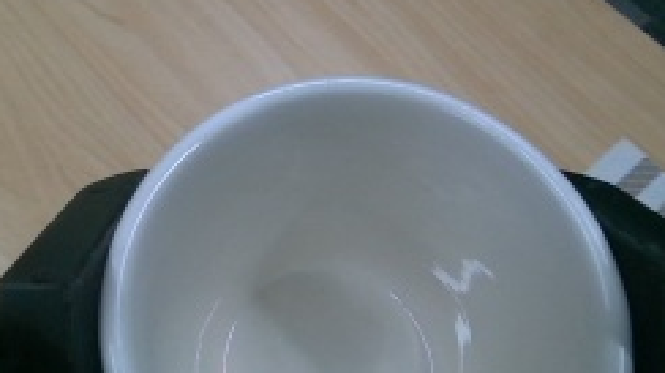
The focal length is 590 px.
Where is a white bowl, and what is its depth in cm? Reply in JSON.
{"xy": [366, 333], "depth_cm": 9.6}
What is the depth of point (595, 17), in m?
0.356
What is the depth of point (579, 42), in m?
0.346
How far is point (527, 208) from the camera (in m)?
0.082
